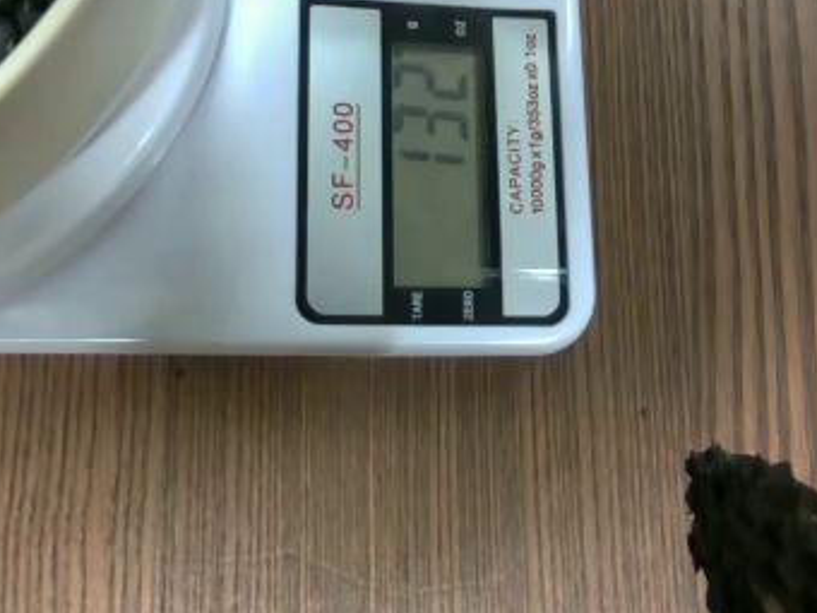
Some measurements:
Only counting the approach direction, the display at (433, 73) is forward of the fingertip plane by 4 in.
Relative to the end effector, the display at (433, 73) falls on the right.
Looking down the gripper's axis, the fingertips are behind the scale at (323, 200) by 3 in.
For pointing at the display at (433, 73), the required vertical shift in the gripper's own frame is up.
